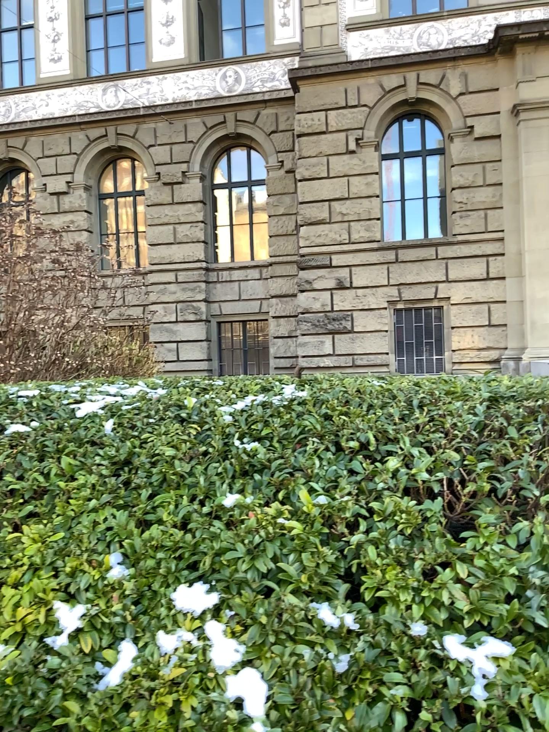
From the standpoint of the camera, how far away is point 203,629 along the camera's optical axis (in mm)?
1792

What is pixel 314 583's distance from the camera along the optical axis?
189 centimetres

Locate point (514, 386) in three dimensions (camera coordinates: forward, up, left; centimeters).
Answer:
(288, -13, -115)

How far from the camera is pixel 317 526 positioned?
2.06m

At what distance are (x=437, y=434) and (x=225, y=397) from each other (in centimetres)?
108

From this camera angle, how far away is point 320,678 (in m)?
1.62

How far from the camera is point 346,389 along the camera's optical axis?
317 cm

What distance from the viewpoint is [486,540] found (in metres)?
1.91

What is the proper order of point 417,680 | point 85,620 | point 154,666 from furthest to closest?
1. point 85,620
2. point 154,666
3. point 417,680

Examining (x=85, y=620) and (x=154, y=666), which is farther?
(x=85, y=620)

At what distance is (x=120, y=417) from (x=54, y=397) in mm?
548

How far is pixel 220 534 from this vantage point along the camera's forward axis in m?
2.07

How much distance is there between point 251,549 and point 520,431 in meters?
1.19

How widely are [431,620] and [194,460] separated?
3.73 ft

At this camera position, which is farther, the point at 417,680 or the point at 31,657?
the point at 31,657

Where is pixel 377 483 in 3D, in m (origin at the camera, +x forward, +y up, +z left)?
(2.23, -0.46, -0.38)

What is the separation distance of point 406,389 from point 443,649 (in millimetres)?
1580

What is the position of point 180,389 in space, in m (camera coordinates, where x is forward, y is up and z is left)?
(3.25, -0.17, 0.50)

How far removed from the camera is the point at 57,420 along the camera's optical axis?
282 cm

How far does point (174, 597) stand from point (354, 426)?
1049 millimetres

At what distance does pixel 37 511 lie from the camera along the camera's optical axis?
2240 millimetres

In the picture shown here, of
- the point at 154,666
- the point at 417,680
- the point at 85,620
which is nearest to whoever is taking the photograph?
the point at 417,680
